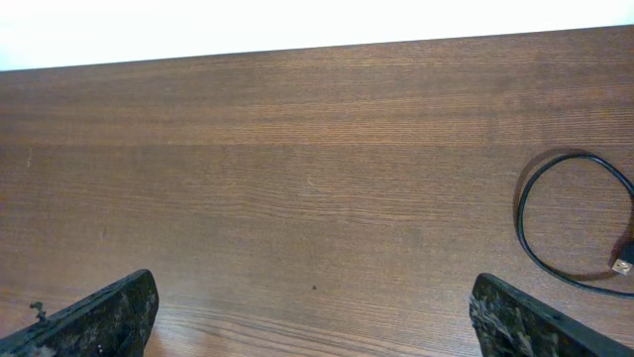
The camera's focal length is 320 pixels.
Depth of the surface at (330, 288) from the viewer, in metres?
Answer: 0.410 m
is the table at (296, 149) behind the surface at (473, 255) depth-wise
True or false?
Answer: true
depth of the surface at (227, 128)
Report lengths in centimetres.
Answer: 48.5 cm
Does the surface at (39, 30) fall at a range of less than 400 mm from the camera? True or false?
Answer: false
